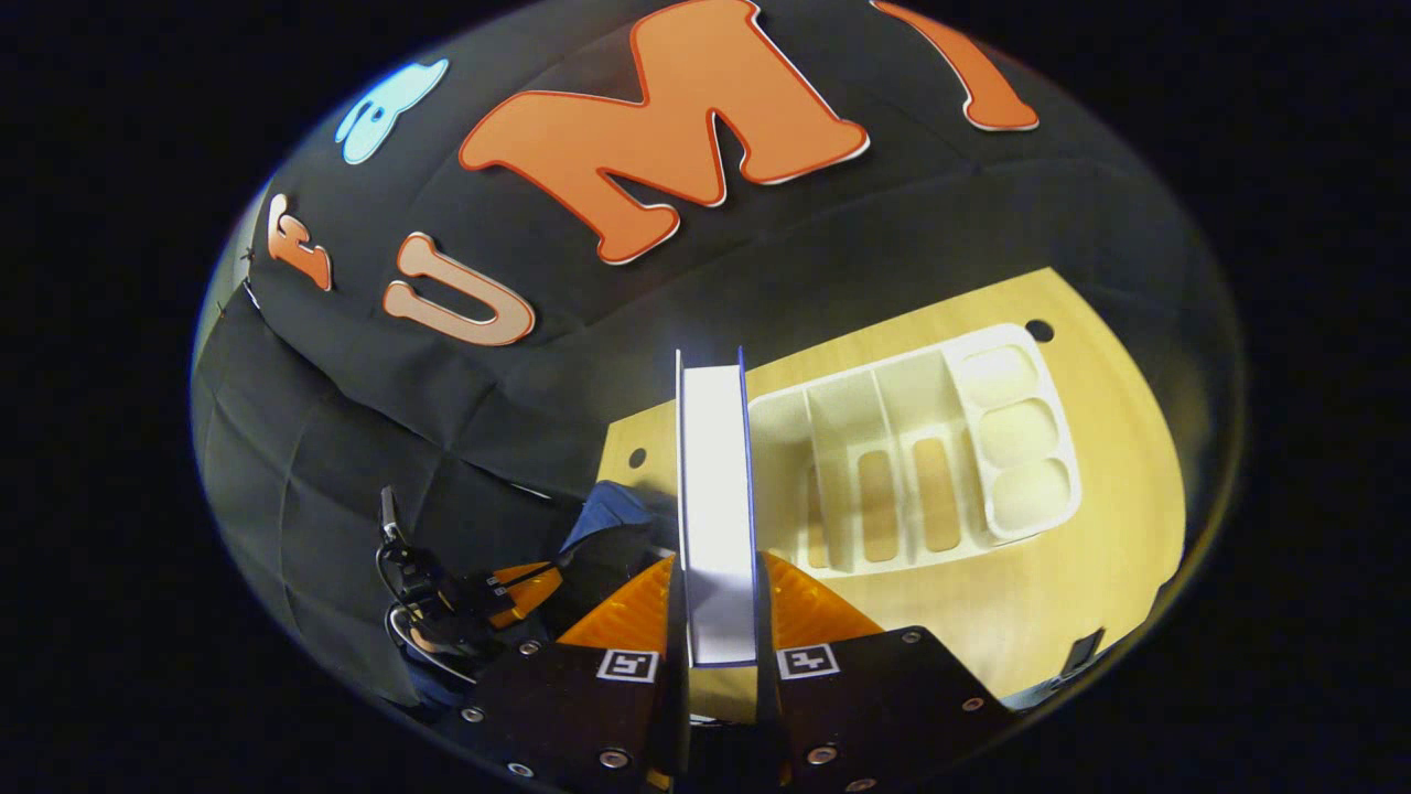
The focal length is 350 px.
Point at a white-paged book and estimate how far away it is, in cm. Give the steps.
Position in the image: (712, 500)
Edge pixels: (678, 510), (752, 505)
Apparent size = sqrt((752 - 678)**2 + (510 - 505)**2) = 74 px
True size ~ 3.0 cm
Distance from the camera = focal length * true size / apparent size = 350 * 3.0 / 74 = 14.2 cm
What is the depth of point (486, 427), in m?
0.747
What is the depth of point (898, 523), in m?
0.404
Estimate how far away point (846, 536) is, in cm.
43.6
